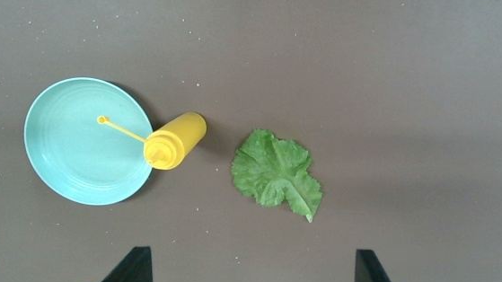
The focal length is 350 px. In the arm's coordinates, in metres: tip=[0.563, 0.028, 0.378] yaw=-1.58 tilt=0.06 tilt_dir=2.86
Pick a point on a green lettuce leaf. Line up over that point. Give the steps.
Green lettuce leaf: pixel (270, 165)
Spot straight below the gripper: (274, 126)
Gap right in the picture ≈ -0.006 m
Gap up in the picture ≈ -0.061 m
Picture right, in the arm's axes = (cos(yaw), sin(yaw)) = (cos(-1.58), sin(-1.58)) = (-0.009, -1.000)
Picture up, in the arm's axes = (-sin(yaw), cos(yaw)) = (1.000, -0.009)
Move = gap right * picture right + gap up * picture up = -0.006 * (-0.009, -1.000) + (-0.061) * (1.000, -0.009) = (-0.061, 0.007) m
New position = tip + move = (0.563, 0.028) + (-0.061, 0.007) = (0.502, 0.035) m
Distance to move = sqrt((-0.061)^2 + 0.007^2) = 0.061 m
Lined up already (within 0.02 m)? 0.061 >= 0.02, so no
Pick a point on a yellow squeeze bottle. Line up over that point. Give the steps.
Yellow squeeze bottle: pixel (168, 145)
Spot straight below the gripper: (274, 126)
Gap right in the picture ≈ -0.117 m
Gap up in the picture ≈ 0.004 m
Picture right, in the arm's axes = (cos(yaw), sin(yaw)) = (cos(-1.58), sin(-1.58)) = (-0.009, -1.000)
Picture up, in the arm's axes = (-sin(yaw), cos(yaw)) = (1.000, -0.009)
Move = gap right * picture right + gap up * picture up = -0.117 * (-0.009, -1.000) + 0.004 * (1.000, -0.009) = (0.005, 0.117) m
New position = tip + move = (0.563, 0.028) + (0.005, 0.117) = (0.568, 0.145) m
Distance to move = sqrt(0.005^2 + 0.117^2) = 0.117 m
Lined up already (within 0.02 m)? 0.117 >= 0.02, so no
